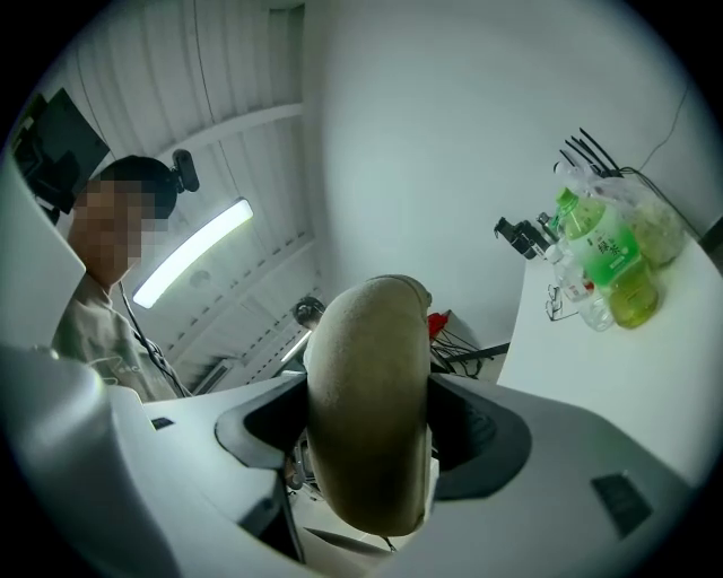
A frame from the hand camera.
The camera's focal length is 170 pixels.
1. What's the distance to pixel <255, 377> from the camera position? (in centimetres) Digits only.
364
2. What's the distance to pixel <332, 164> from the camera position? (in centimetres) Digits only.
126
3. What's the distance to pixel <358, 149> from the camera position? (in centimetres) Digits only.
102
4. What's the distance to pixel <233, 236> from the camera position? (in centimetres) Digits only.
149
